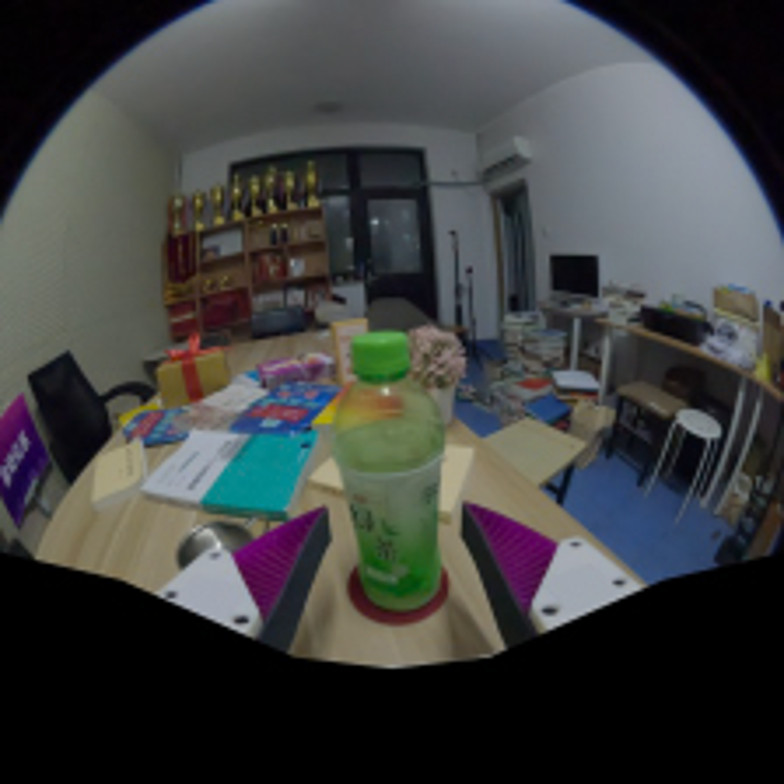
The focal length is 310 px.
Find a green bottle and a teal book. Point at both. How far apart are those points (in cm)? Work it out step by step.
Green bottle: pixel (386, 428), depth ~ 14.0 cm
Teal book: pixel (267, 474), depth ~ 37.6 cm
Difference in the image plane ~ 19.2 cm
Depth difference = 37.6 - 14.0 = 23.6 cm
Distance = sqrt(difference in the image plane**2 + depth difference**2) = sqrt(19.2**2 + 23.6**2) = 30.4 cm
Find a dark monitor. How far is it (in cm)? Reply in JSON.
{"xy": [575, 274], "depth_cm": 215.3}
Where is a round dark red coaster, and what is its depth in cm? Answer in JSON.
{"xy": [355, 589], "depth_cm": 22.8}
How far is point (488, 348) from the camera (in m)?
3.742
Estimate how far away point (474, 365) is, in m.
3.401
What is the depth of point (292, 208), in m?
2.575
